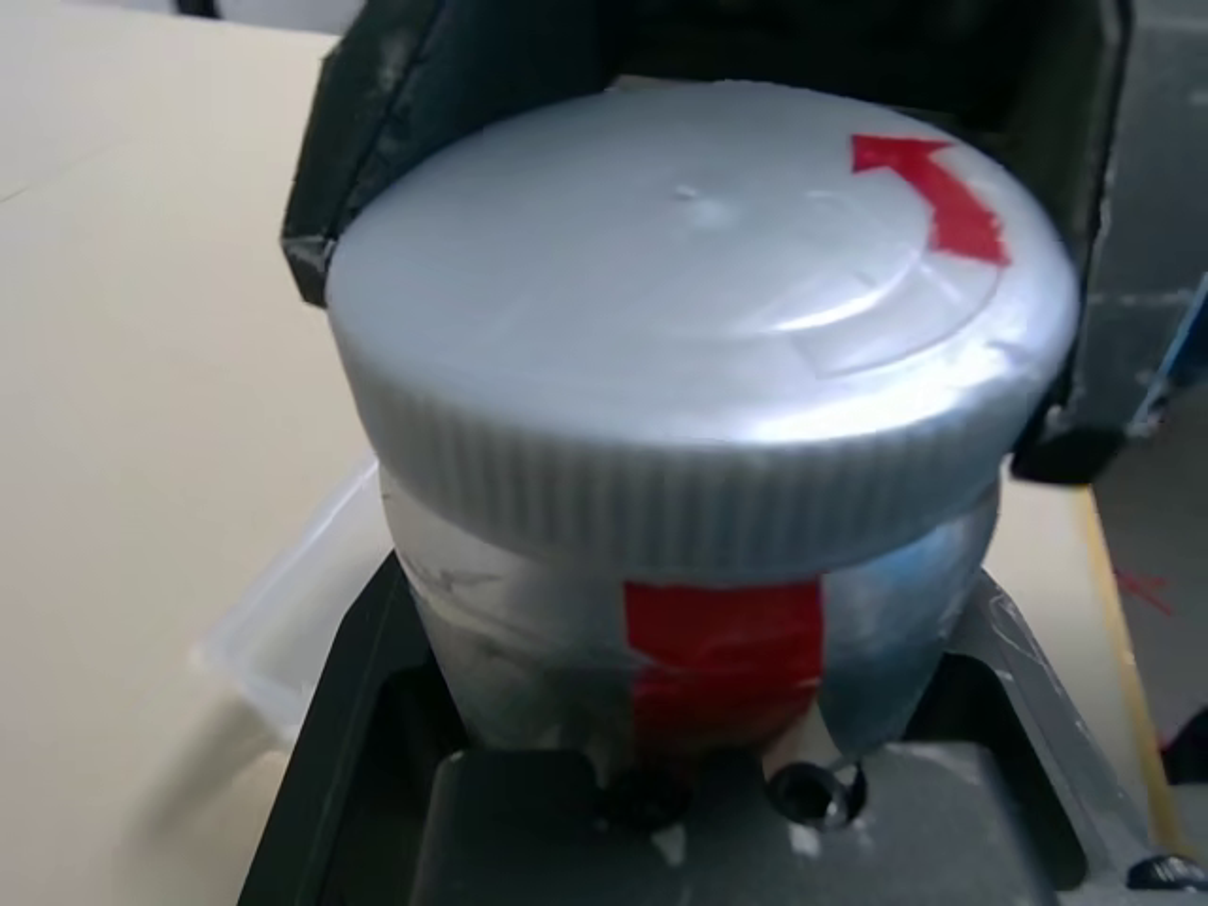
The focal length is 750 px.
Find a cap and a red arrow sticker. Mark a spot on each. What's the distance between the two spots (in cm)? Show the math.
Cap: at (727, 329), depth ≈ 5.8 cm
Red arrow sticker: at (967, 231), depth ≈ 6.4 cm
Difference across the image ≈ 2.4 cm
Depth difference = 6.4 - 5.8 = 0.6 cm
Straight-line distance = sqrt(difference across the image^2 + depth difference^2) = sqrt(2.4^2 + 0.6^2) = 2.5 cm
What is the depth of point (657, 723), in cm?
6.6
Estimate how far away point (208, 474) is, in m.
0.273
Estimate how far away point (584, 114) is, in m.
0.083
